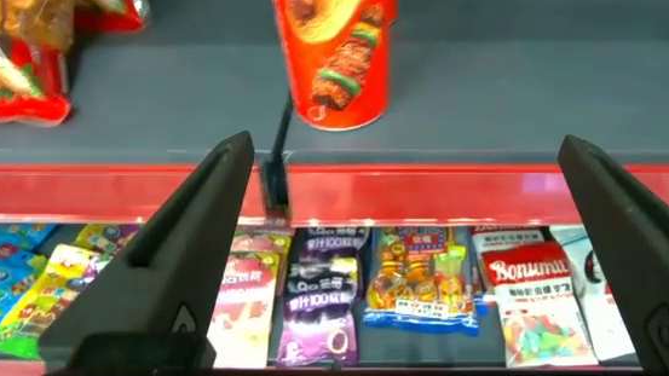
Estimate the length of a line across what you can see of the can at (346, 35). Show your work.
Actual span: about 6.3 cm
Edges: (280, 35), (388, 35)
Span in the image = 388 - 280 = 108 px
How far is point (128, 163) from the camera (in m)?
0.248
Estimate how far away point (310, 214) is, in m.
0.253
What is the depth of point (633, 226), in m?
0.091
